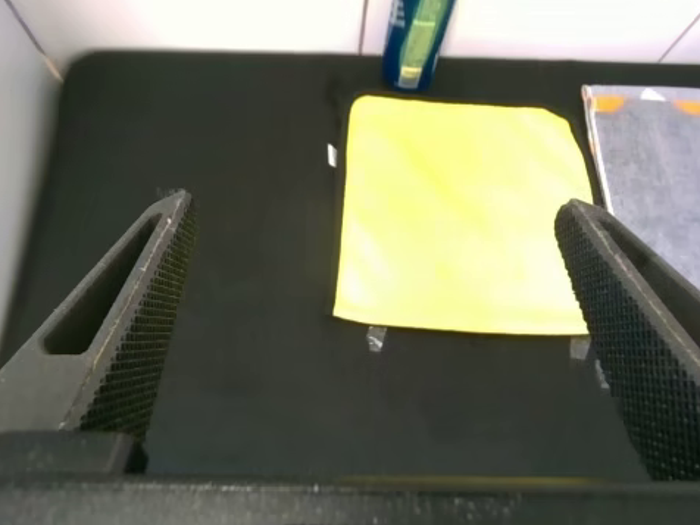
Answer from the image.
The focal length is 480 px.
Q1. I want the one farther from the camera, pixel (137, 397) or pixel (265, 371).
A1. Pixel (265, 371)

Q2. How far is pixel (234, 124) from where the picture was taken? Don't use digits.
A2. Twenty-two inches

Q3. Pixel (418, 444) is how far from the camera? Don't use digits.
A3. Seventeen inches

Q4. Give me the range from the camera to pixel (315, 137). Don't use digits.
A4. Twenty-two inches

Q5. What is the true 3D distance from pixel (418, 444) to pixel (315, 137)? Don't use digits.
A5. Fourteen inches

